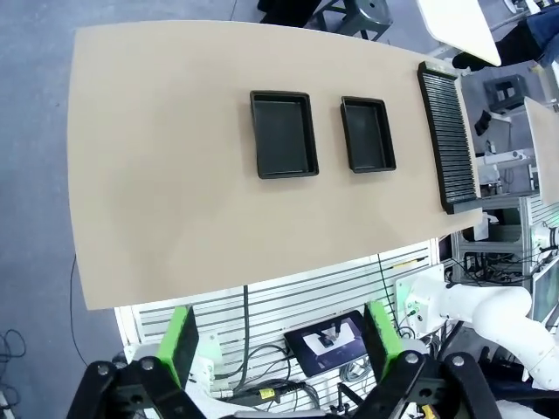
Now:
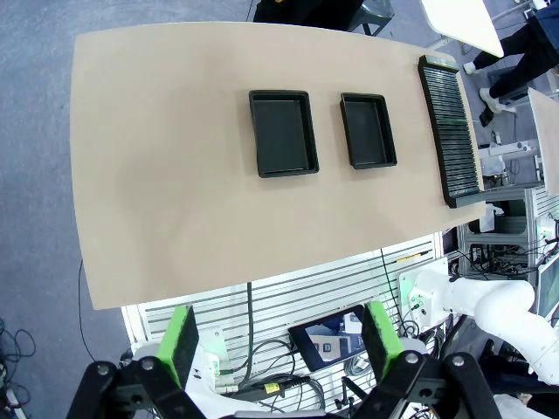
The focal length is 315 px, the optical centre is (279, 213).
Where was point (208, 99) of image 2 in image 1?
[208, 98]
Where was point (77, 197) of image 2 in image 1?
[72, 194]
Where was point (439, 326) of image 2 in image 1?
[435, 333]
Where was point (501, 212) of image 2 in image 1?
[496, 220]
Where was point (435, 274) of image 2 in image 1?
[431, 280]
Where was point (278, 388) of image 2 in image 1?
[273, 394]
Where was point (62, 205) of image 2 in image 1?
[55, 204]
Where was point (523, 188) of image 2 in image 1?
[518, 196]
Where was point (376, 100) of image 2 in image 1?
[377, 105]
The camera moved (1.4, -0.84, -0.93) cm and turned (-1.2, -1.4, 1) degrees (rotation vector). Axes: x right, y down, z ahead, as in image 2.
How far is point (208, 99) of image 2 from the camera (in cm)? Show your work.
In image 1: (208, 98)
Lens distortion: too large to triangulate
Depth by eye ~ 62.5 cm
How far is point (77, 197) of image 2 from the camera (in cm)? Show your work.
In image 1: (72, 194)
Lens distortion: too large to triangulate
Depth by eye ~ 52.8 cm
